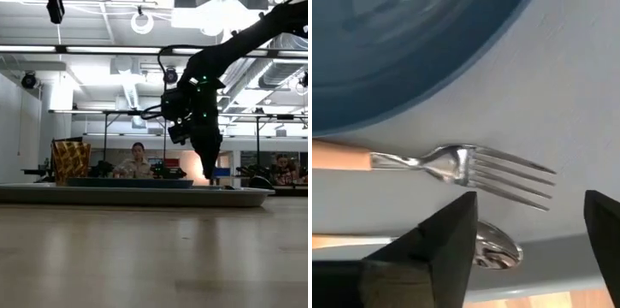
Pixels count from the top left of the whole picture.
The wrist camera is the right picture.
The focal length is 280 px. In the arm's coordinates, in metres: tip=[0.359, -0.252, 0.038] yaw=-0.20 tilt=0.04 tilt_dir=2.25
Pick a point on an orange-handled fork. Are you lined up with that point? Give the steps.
Orange-handled fork: pixel (401, 160)
Where the gripper would land: (530, 164)
Gap right in the image ≈ -0.069 m
Gap up in the image ≈ 0.001 m
Image right, in the arm's axes = (cos(yaw), sin(yaw)) = (cos(-0.20), sin(-0.20)) = (0.980, -0.199)
Image up, in the arm's axes = (-sin(yaw), cos(yaw)) = (0.199, 0.980)
Move = gap right × image right + gap up × image up = -0.069 × (0.980, -0.199) + 0.001 × (0.199, 0.980) = (-0.067, 0.015) m
Goal = tip + move = (0.359, -0.252) + (-0.067, 0.015) = (0.292, -0.237) m
Distance to move = √((-0.067)² + 0.015²) = 0.069 m
Lined up (within 0.02 m)? 0.069 ≥ 0.02, so no
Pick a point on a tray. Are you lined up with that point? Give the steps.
Tray: pixel (614, 103)
Where the gripper would land: (530, 164)
Gap right in the image ≈ 0.039 m
Gap up in the image ≈ 0.032 m
Image right, in the arm's axes = (cos(yaw), sin(yaw)) = (cos(-0.20), sin(-0.20)) = (0.980, -0.199)
Image up, in the arm's axes = (-sin(yaw), cos(yaw)) = (0.199, 0.980)
Move = gap right × image right + gap up × image up = 0.039 × (0.980, -0.199) + 0.032 × (0.199, 0.980) = (0.045, 0.024) m
Goal = tip + move = (0.359, -0.252) + (0.045, 0.024) = (0.404, -0.228) m
Distance to move = √(0.045² + 0.024²) = 0.051 m
Lined up (within 0.02 m)? 0.051 ≥ 0.02, so no
